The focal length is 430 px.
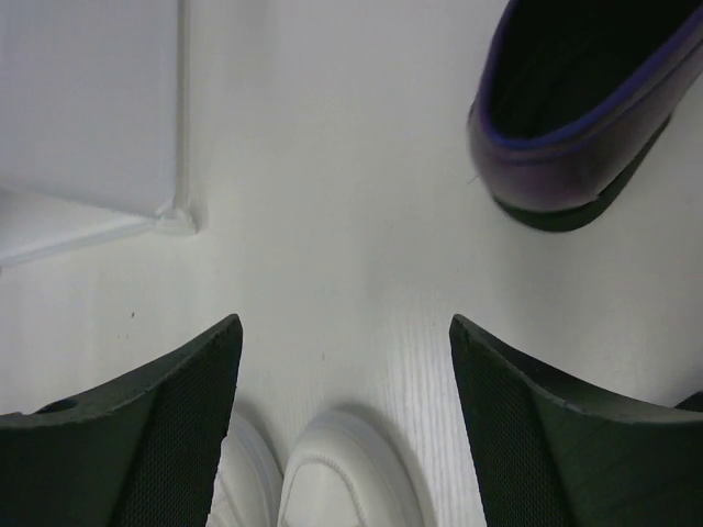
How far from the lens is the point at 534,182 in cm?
18.1

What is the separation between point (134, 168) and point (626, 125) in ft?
1.12

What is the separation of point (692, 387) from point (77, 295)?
0.56 m

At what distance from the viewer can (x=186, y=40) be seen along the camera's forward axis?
42.3 centimetres

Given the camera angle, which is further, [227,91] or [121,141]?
[227,91]

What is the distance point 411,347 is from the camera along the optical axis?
0.930ft

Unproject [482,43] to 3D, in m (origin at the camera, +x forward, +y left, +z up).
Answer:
(0.279, -0.087, 0.145)

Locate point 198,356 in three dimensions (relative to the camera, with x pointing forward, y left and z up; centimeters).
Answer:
(10.7, 3.8, -2.3)

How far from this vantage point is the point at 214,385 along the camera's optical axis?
0.389 feet

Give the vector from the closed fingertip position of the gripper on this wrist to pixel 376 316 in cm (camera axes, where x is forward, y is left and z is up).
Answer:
(14.9, -2.0, -1.5)

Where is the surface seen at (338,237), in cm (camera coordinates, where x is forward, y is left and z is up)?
(32.0, 0.8, 2.0)

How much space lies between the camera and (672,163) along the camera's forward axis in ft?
0.73

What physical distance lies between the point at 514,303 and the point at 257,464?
21.2 centimetres

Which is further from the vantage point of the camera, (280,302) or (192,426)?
(280,302)

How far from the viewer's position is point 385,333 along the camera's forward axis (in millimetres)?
294

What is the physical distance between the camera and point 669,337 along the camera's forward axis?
0.708 ft

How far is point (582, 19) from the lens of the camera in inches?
8.34

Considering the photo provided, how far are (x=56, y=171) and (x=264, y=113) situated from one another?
16.3 cm

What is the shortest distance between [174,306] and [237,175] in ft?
0.45

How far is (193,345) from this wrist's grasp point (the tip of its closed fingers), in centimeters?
5.2

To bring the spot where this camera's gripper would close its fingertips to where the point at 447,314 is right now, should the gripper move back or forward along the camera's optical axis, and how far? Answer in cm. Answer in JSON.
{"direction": "forward", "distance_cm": 12.5}

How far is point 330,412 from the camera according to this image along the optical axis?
29.3cm

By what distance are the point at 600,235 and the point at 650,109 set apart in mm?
80

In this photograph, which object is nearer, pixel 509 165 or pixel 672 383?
pixel 509 165

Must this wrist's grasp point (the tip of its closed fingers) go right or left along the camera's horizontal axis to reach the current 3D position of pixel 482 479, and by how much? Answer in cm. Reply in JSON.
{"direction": "right", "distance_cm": 3.7}

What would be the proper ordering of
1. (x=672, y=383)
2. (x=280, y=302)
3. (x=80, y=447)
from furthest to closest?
(x=280, y=302) → (x=672, y=383) → (x=80, y=447)

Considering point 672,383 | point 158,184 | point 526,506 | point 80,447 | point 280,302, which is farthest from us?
point 158,184
